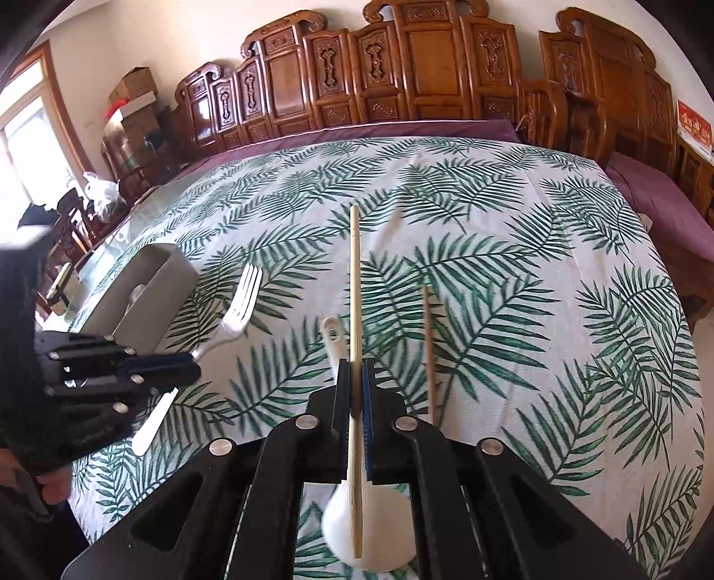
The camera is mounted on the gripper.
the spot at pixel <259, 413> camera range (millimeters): 176
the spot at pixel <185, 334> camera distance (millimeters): 244
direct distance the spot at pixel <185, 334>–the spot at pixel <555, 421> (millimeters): 326
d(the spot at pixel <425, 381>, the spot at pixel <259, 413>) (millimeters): 117
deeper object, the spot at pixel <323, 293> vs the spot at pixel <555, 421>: spot at pixel <323, 293>
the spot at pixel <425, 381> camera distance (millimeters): 168
